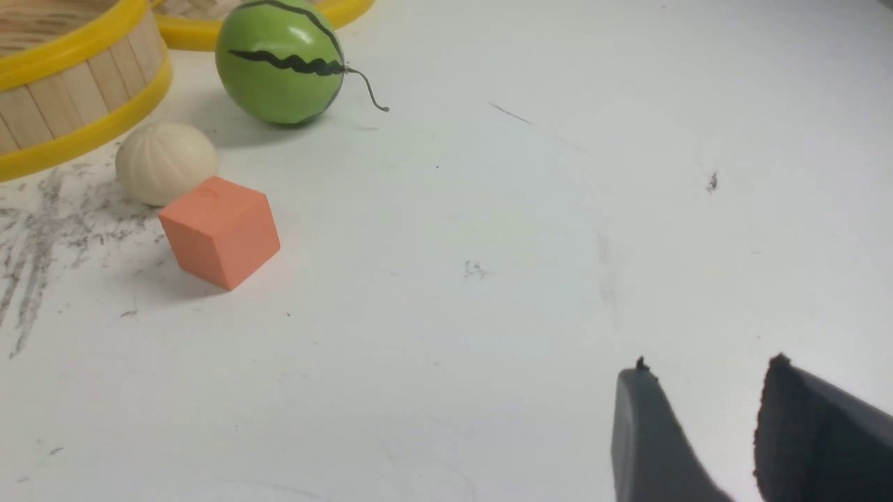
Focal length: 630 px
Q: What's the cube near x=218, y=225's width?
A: about 2.1 inches
